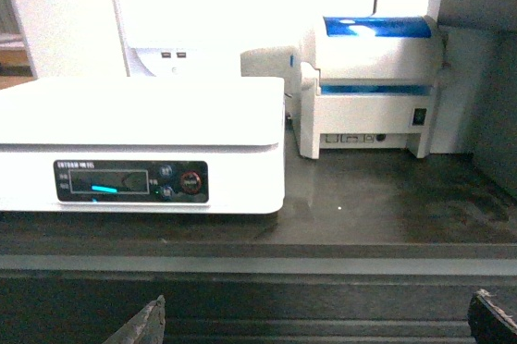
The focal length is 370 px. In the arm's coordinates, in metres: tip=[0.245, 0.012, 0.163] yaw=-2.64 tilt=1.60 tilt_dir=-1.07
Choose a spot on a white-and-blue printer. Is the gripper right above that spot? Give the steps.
White-and-blue printer: at (366, 79)
Going straight down, the gripper lands: below the picture
Offset right in the picture ~ 0.091 m
Offset up in the picture ~ 0.395 m
Picture right, in the arm's axes = (cos(yaw), sin(yaw)) = (cos(-2.64), sin(-2.64)) = (-0.877, -0.481)
Picture up, in the arm's axes = (-sin(yaw), cos(yaw)) = (0.481, -0.877)
Move = offset right * picture right + offset up * picture up = 0.091 * (-0.877, -0.481) + 0.395 * (0.481, -0.877) = (0.110, -0.390) m
Goal = tip + move = (0.245, 0.012) + (0.110, -0.390) = (0.355, -0.378) m
Distance to move = sqrt(0.110**2 + (-0.390)**2) = 0.405 m
Lined up (within 0.02 m)? 0.405 >= 0.02, so no
